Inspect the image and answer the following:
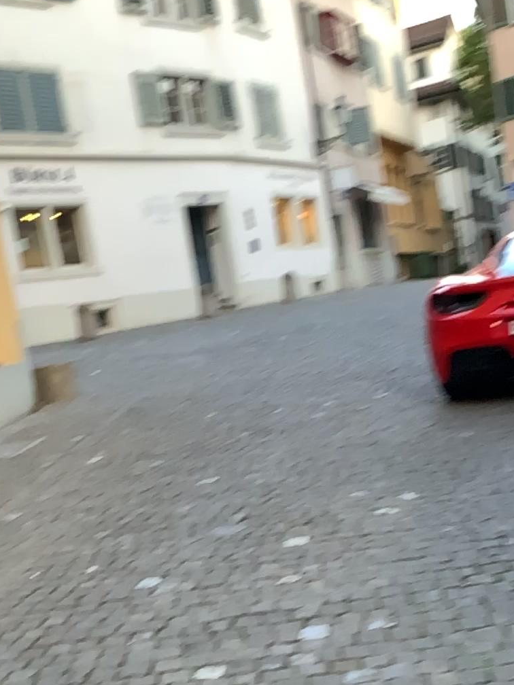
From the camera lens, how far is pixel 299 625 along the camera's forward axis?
3.89 metres

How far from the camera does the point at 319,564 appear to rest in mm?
4595

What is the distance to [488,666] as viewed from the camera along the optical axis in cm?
325

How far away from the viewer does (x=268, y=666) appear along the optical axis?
3.54m
